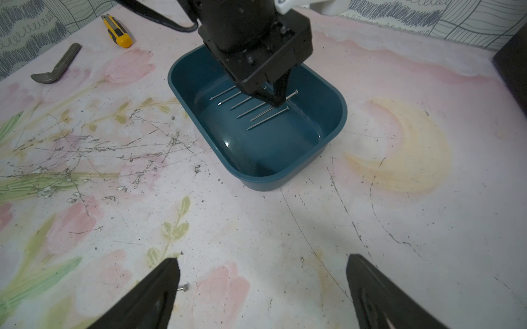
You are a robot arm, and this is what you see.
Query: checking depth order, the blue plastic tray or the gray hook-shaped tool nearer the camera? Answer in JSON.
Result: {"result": "blue plastic tray"}
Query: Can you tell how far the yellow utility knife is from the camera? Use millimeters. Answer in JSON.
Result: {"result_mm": 421}
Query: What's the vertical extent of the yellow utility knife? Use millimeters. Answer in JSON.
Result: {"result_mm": 22}
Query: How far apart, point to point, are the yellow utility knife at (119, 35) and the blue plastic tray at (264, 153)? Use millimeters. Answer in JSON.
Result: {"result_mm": 441}
